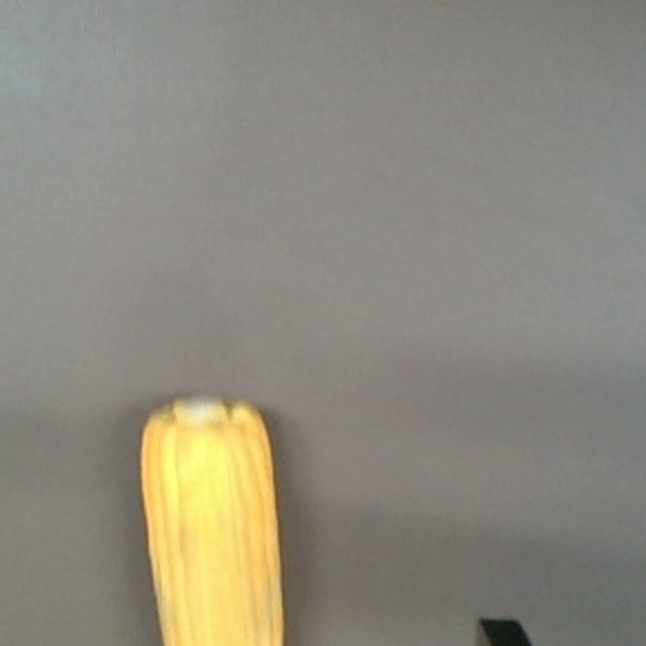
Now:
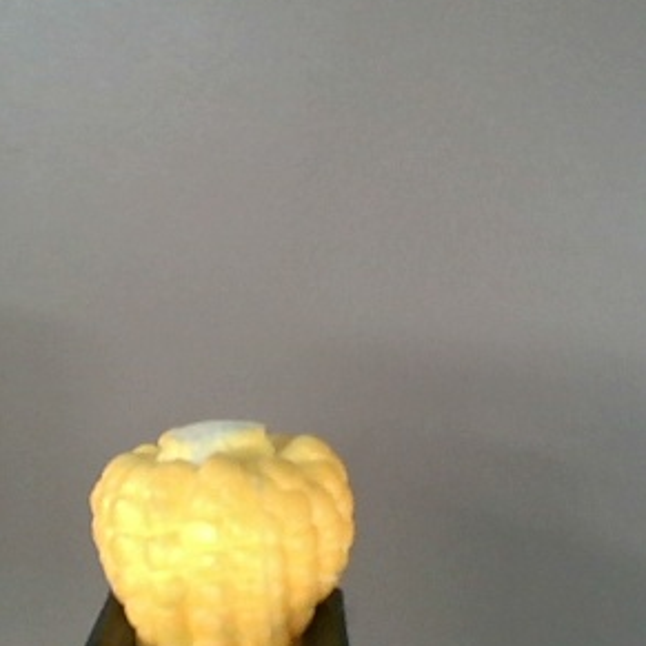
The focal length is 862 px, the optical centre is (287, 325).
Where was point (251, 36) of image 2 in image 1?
[132, 196]
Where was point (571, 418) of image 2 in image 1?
[441, 490]
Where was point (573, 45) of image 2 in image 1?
[402, 179]
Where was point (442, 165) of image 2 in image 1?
[304, 287]
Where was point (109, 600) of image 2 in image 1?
on the gripper
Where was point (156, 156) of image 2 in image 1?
[62, 302]
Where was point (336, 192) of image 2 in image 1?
[217, 318]
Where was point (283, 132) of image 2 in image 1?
[166, 272]
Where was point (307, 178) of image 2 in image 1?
[191, 309]
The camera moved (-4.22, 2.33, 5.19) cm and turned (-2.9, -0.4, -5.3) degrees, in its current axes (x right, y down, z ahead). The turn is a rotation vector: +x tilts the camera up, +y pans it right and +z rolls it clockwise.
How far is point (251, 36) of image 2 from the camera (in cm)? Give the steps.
In image 1: (132, 196)
Lens distortion: small
Without the rotation = (132, 196) rotated by (2.9, 0.4, 5.3) degrees = (151, 138)
Parallax in y = 138 - 36 = 102 px
Pixels from centre = 138 - 325 = -187 px
Depth = (focal length * move down - pixels from centre * move ahead) / parallax = (862 * 2.33 - (-187) * 5.19) / 102 = (2008.46 - (-970.53)) / 102 = 2978.99 / 102 = 29.2 cm
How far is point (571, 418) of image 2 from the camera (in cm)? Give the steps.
In image 1: (441, 490)
Lens distortion: small
Without the rotation = (441, 490) rotated by (2.9, 0.4, 5.3) degrees = (432, 459)
Parallax in x = 432 - 571 = -139 px
Pixels from centre = 432 - 287 = 145 px
Depth = (focal length * move right - pixels from centre * move ahead) / parallax = (862 * (-4.22) - 145 * 5.19) / (-139) = (-3637.64 - 752.55) / (-139) = -4390.19 / (-139) = 31.6 cm
